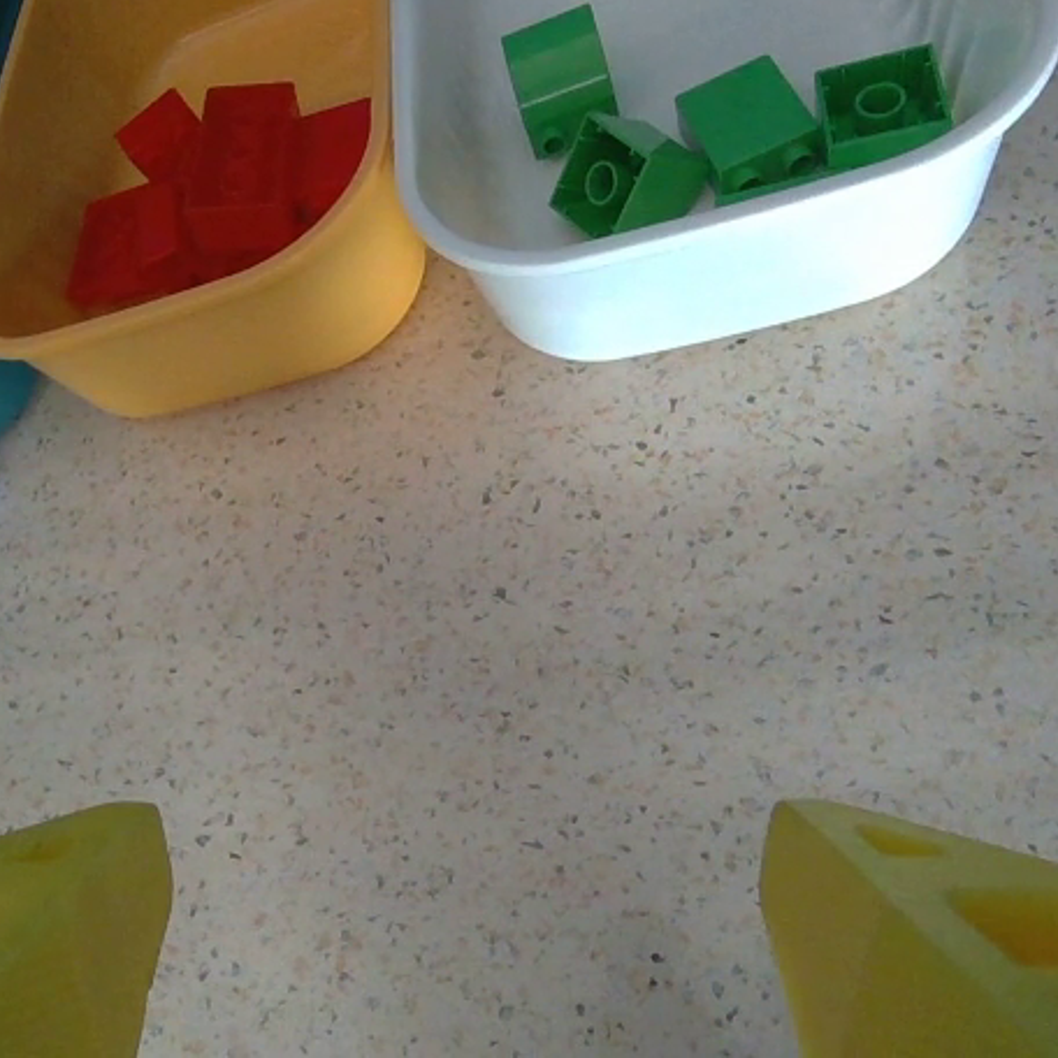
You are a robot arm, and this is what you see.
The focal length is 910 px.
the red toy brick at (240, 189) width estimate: 38 mm
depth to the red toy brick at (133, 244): 341 mm
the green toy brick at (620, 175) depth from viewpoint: 277 mm
